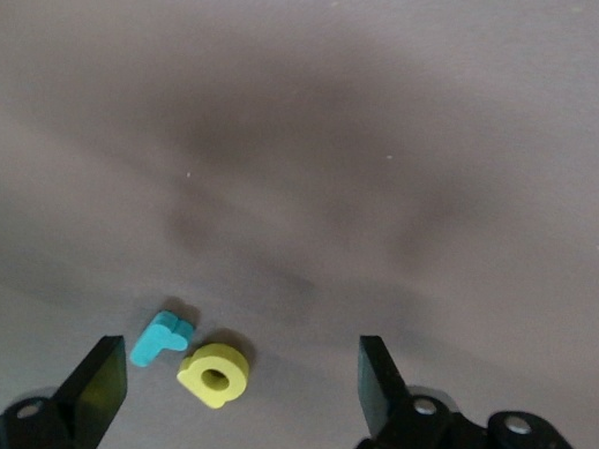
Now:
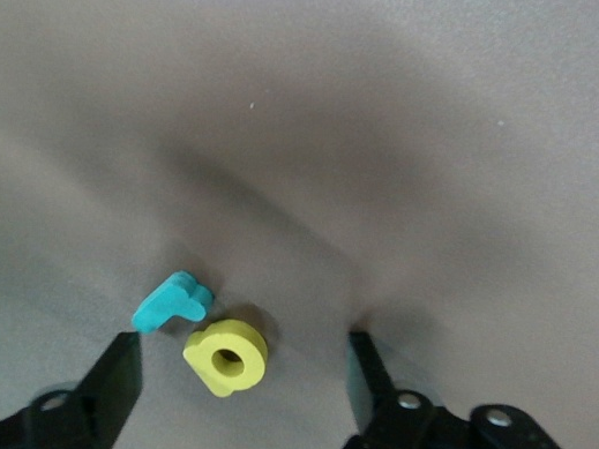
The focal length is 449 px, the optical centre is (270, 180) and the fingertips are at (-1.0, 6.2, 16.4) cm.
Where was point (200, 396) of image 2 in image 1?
[194, 410]
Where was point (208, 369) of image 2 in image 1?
[199, 387]
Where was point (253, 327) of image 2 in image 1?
[232, 347]
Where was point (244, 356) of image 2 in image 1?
[227, 372]
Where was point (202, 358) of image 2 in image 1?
[193, 378]
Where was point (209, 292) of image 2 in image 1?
[190, 325]
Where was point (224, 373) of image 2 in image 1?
[213, 388]
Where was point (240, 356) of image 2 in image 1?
[224, 372]
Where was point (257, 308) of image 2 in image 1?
[232, 331]
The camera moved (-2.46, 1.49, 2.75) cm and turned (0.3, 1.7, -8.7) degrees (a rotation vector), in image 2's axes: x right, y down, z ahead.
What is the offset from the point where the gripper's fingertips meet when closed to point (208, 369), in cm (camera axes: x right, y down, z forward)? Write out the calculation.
Same point in image 1: (199, 387)
Lens distortion: small
With the camera's turn undone = (199, 387) rotated by (-0.3, -1.7, 8.7) degrees = (154, 377)
Parallax in x = 154 - 208 = -54 px
Pixels from centre = 154 - 270 = -116 px
Depth = (focal length * move right - pixels from centre * move ahead) / parallax = (449 * (-2.46) - (-116) * 2.75) / (-54) = (-1104.54 - (-319)) / (-54) = -785.54 / (-54) = 14.5 cm
Right of the camera = (x - centre x) * depth / focal length = (208 - 270) * 14.5 / 449 = -2.0 cm
Down from the camera = (y - centre y) * depth / focal length = (369 - 180) * 14.5 / 449 = 6.1 cm
Offset = (right, down, depth) - fingertips = (-2.0, 6.1, 14.5) - (-1.0, 6.2, 16.4) = (-1.0, -0.1, -1.9) cm
Between the fingers? yes
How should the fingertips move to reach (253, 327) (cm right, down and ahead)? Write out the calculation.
Same point in image 1: (232, 347)
Lens distortion: small
With the camera's turn undone = (232, 347) rotated by (-0.3, -1.7, 8.7) degrees = (193, 342)
Parallax in x = 193 - 253 = -60 px
Pixels from centre = 193 - 270 = -77 px
Depth = (focal length * move right - pixels from centre * move ahead) / parallax = (449 * (-2.46) - (-77) * 2.75) / (-60) = (-1104.54 - (-211.75)) / (-60) = -892.79 / (-60) = 14.9 cm
Right of the camera = (x - centre x) * depth / focal length = (253 - 270) * 14.9 / 449 = -0.6 cm
Down from the camera = (y - centre y) * depth / focal length = (327 - 180) * 14.9 / 449 = 4.9 cm
Offset = (right, down, depth) - fingertips = (-0.6, 4.9, 14.9) - (-1.0, 6.2, 16.4) = (0.4, -1.3, -1.5) cm
Between the fingers? maybe
